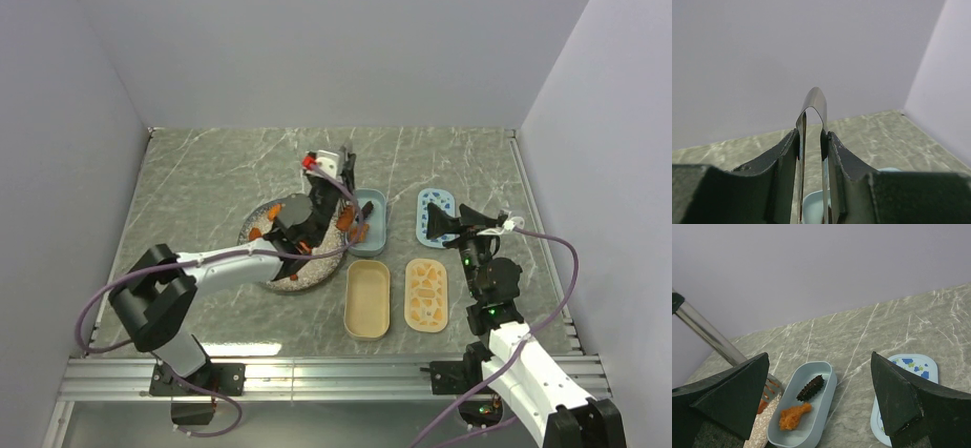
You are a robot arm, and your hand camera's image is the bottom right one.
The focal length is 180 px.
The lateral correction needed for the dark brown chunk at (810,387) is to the left.
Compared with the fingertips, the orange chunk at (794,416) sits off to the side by 5.3 cm to the left.
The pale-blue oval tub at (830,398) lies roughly 24.6 cm from the fingertips.
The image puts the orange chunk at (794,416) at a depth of 35.1 cm.
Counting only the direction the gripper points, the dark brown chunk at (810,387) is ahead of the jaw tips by 8.6 cm.
